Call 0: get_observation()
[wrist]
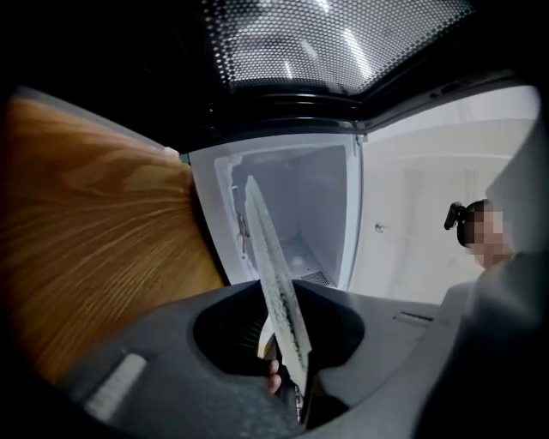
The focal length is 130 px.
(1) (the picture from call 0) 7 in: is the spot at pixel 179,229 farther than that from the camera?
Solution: no
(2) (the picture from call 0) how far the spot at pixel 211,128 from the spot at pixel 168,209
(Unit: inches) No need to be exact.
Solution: It comes to 3 in.
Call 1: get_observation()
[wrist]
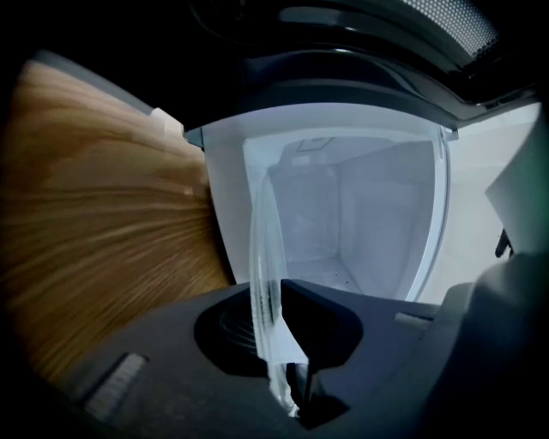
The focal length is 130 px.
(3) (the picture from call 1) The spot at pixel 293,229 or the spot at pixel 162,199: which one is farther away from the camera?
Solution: The spot at pixel 293,229.
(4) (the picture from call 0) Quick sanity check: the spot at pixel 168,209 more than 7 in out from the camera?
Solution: no
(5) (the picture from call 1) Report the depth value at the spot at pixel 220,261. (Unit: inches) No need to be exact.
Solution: 4 in or so.
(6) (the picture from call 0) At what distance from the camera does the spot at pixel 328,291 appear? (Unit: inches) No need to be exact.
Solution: About 3 in from the camera.
